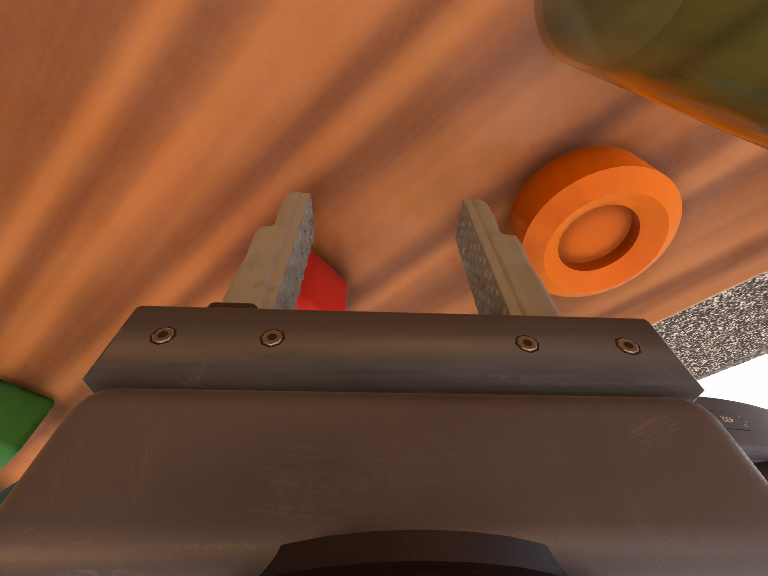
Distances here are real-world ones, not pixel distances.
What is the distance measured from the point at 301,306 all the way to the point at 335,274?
0.131ft

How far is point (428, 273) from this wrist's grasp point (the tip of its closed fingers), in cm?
6.1

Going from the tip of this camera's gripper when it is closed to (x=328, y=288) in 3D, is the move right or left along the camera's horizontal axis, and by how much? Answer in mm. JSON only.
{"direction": "left", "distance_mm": 30}

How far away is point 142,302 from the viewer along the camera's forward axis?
222 millimetres

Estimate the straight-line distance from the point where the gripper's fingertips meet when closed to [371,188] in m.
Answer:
0.026

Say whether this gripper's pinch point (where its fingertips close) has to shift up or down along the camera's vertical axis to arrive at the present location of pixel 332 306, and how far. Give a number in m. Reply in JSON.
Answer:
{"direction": "down", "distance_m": 0.040}

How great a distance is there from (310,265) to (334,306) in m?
0.024

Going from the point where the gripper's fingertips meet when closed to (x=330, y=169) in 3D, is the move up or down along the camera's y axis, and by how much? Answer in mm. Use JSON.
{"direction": "up", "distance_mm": 24}

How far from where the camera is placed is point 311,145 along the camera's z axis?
0.165 meters

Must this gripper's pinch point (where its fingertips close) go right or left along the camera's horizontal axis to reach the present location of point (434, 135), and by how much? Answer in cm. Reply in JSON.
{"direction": "right", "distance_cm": 2.1}

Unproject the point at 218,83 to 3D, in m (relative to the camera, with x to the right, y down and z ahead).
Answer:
(-0.067, -0.082, 0.149)

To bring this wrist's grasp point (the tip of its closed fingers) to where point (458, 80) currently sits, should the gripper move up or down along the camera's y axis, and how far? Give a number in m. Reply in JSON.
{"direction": "up", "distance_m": 0.053}

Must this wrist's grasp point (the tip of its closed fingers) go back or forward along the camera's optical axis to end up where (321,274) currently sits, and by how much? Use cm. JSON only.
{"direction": "forward", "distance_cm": 3.1}

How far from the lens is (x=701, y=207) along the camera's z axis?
189mm

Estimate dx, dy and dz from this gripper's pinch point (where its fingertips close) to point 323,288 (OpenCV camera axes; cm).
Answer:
(-3.1, 3.1, 2.5)

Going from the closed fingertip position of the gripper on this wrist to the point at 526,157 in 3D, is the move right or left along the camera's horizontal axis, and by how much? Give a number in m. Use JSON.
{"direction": "right", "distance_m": 0.065}

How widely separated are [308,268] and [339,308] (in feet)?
0.084

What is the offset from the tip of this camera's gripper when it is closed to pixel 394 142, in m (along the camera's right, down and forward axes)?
(0.004, -0.034, 0.004)

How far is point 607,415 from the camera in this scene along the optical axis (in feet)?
0.200

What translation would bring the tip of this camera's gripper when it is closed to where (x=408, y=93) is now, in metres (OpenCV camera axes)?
(0.009, -0.049, -0.008)
